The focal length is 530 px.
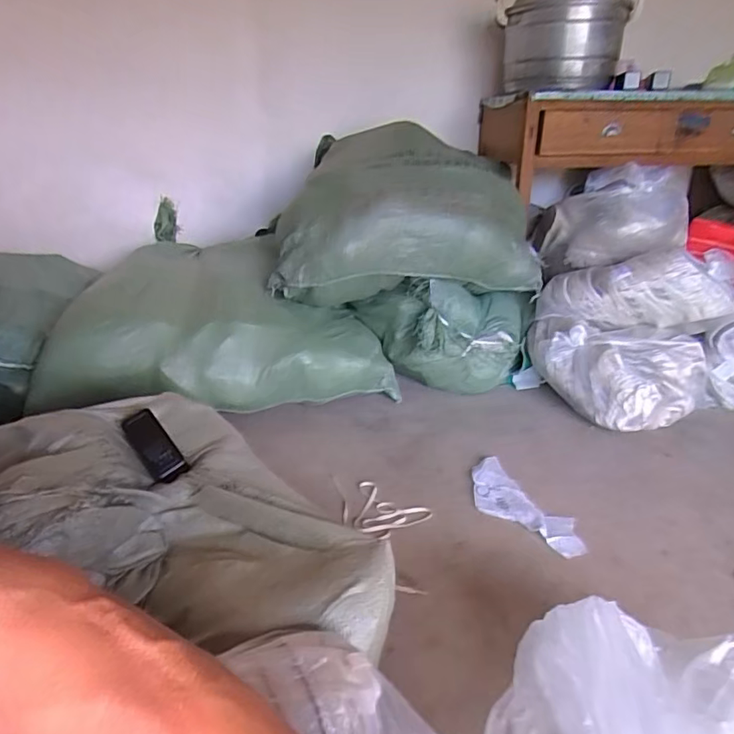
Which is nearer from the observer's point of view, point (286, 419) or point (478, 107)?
point (286, 419)

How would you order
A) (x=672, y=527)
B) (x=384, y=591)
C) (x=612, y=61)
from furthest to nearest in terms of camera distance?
(x=612, y=61)
(x=672, y=527)
(x=384, y=591)

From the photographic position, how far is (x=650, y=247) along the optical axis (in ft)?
4.791

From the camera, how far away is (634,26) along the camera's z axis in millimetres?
1690

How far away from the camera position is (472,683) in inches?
29.18

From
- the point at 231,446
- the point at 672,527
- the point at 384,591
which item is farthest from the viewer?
the point at 672,527

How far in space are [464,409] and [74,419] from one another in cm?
97.6

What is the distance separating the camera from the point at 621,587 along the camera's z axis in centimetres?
90.5

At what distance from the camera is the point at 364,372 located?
1.429 m

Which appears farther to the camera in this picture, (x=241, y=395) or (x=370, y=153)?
(x=370, y=153)

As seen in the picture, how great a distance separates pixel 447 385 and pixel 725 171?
4.546 feet

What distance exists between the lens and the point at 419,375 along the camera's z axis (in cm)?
160.7

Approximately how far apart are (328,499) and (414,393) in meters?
0.547

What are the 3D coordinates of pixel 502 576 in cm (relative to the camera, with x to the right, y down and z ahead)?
(23.8, 36.7, 92.2)

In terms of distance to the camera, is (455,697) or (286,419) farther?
(286,419)

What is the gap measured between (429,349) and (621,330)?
1.807 ft

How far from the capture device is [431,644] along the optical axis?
807mm

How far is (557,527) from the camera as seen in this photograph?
1.021m

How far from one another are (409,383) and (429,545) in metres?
0.689

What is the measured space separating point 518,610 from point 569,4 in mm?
1601

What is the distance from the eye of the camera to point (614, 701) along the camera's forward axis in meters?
0.516

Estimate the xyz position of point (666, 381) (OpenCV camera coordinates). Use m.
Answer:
(0.754, 0.038, 1.324)

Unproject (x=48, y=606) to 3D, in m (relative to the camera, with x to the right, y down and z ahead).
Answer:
(-0.121, 0.091, 0.200)
